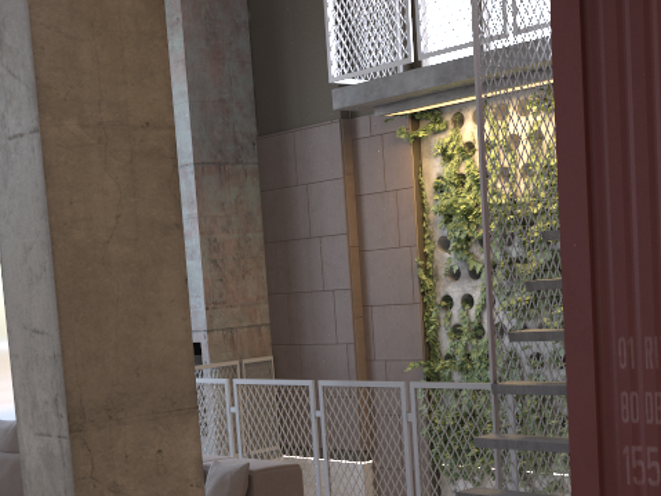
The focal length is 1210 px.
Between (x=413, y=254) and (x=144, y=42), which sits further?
(x=413, y=254)

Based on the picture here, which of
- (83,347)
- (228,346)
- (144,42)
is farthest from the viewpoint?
(228,346)

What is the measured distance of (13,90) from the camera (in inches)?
152

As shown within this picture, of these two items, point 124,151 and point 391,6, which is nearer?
point 124,151

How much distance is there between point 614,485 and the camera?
19.1ft

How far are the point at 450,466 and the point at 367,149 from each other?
2.93 m

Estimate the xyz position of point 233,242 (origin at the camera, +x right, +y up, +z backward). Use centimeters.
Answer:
(-94, 5, -1181)

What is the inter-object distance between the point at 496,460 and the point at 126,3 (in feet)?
13.7

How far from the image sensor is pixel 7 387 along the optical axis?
11597 mm

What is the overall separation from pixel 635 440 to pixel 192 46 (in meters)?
7.06

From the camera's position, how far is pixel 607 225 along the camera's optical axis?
19.1ft

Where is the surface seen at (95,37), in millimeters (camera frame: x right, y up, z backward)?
(-749, 660, -3942)

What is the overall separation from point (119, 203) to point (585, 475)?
300cm

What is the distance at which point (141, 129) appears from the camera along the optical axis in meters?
4.04

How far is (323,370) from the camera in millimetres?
11527

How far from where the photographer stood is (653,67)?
5659 mm

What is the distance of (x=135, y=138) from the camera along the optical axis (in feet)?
13.2

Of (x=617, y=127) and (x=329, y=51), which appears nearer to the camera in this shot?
(x=617, y=127)

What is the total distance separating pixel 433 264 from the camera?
35.6ft

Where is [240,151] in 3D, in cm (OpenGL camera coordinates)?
(-88, 92, -1195)

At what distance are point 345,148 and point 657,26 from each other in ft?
19.0

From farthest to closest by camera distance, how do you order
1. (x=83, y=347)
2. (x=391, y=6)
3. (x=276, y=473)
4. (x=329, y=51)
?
(x=391, y=6) → (x=329, y=51) → (x=276, y=473) → (x=83, y=347)

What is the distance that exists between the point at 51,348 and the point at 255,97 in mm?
8485
